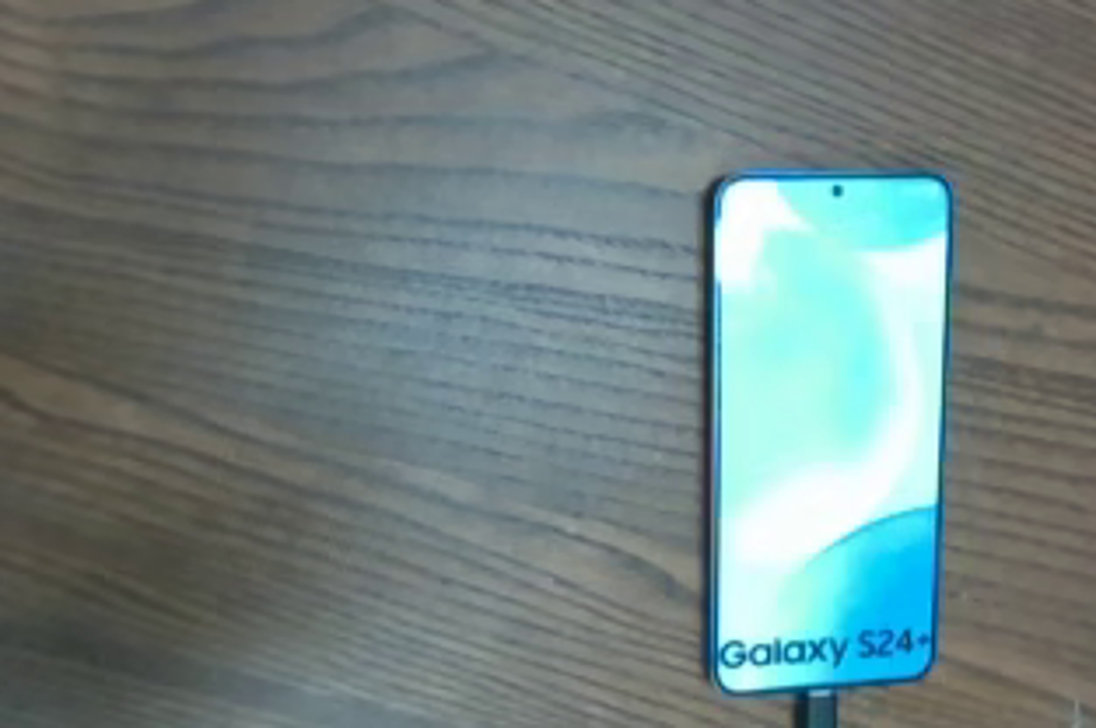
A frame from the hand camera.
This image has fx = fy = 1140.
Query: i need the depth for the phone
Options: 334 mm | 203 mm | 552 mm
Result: 334 mm
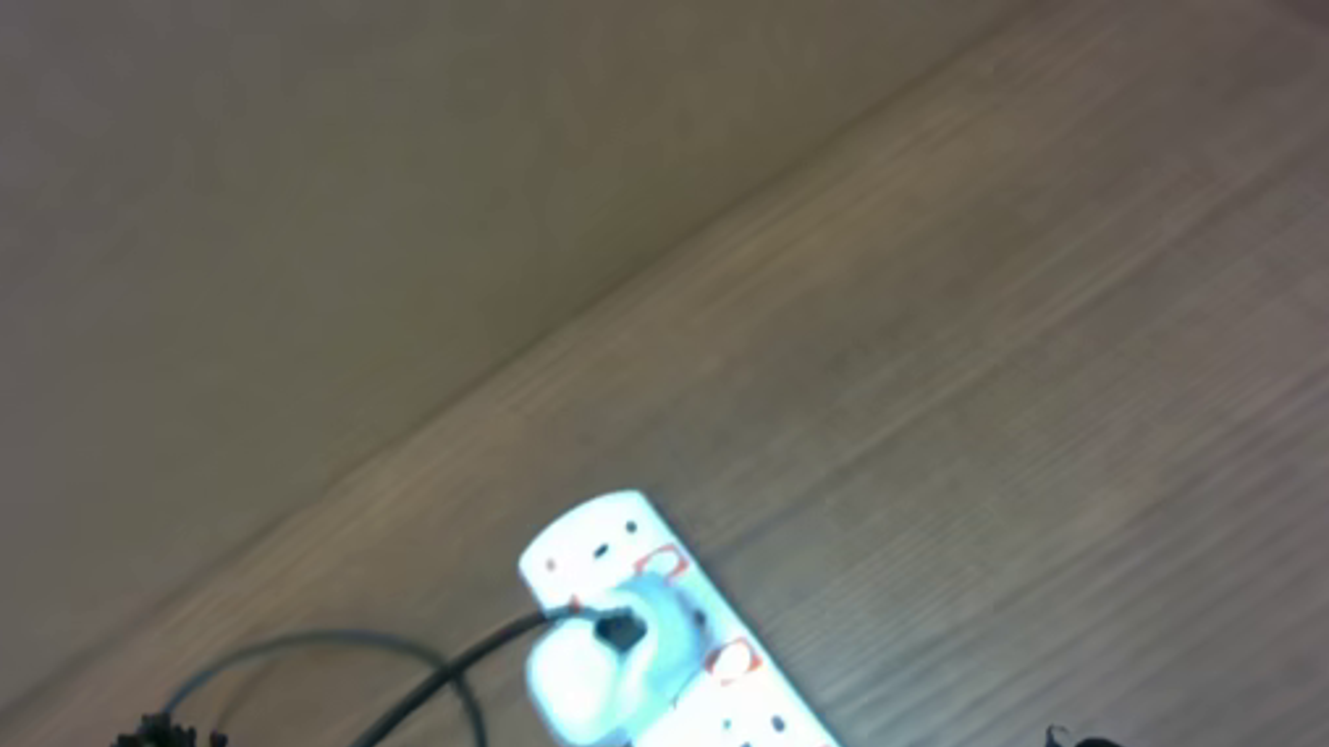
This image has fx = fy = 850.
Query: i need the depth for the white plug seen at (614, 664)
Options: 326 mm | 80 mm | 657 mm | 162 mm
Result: 326 mm
